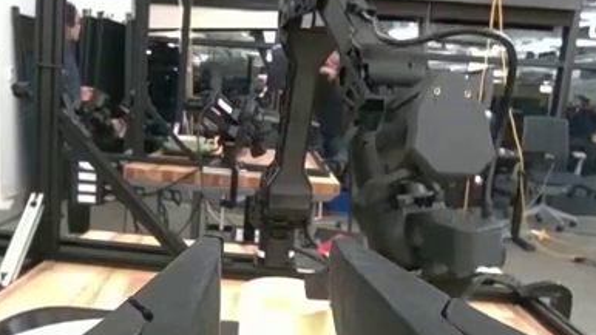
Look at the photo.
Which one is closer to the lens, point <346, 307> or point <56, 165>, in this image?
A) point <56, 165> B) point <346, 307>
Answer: B)
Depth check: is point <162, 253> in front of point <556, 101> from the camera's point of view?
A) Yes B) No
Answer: A)
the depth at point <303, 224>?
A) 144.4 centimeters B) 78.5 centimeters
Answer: B)
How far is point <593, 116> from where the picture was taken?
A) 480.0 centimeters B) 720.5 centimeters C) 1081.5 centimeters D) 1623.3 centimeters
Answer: A)
